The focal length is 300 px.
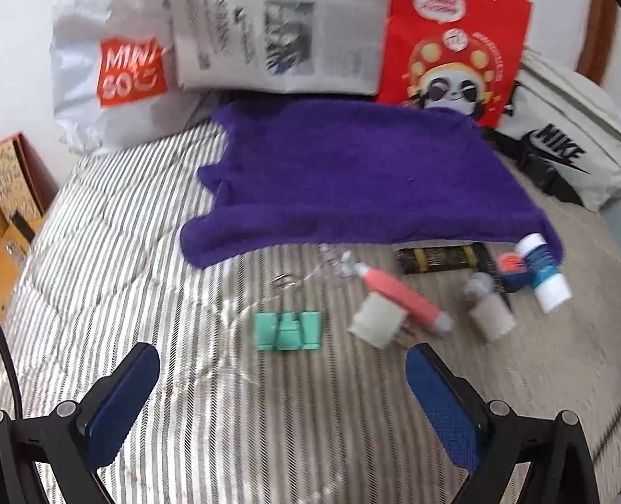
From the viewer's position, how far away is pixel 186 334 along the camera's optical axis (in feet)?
0.634

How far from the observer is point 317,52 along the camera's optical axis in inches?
12.20

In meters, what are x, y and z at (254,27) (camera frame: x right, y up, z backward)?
(-0.058, 0.267, -0.269)

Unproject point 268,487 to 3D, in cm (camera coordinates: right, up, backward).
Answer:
(-2.2, -14.1, -13.4)

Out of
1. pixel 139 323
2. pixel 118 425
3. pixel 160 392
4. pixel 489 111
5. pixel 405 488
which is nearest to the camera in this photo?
pixel 118 425

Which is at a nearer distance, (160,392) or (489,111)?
(160,392)

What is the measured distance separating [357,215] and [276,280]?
8.1 cm

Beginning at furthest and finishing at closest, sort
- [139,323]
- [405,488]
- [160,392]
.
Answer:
[139,323]
[160,392]
[405,488]

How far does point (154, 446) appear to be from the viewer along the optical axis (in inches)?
5.50

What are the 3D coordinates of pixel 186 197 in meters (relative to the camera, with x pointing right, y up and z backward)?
(-0.125, 0.056, -0.277)

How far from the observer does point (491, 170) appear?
1.058ft

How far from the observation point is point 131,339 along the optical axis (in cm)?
18.4

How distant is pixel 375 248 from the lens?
252 mm

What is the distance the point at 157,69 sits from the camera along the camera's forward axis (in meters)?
0.240

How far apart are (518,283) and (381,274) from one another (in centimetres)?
14.4

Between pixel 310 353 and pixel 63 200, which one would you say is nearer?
pixel 310 353

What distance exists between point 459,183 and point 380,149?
0.106 m

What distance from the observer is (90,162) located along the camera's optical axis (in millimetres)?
315

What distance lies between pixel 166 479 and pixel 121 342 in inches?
4.26

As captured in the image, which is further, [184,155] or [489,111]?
[489,111]

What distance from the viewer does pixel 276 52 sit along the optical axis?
295mm

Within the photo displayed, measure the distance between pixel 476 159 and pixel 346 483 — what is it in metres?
0.397

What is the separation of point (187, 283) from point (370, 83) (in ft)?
1.122
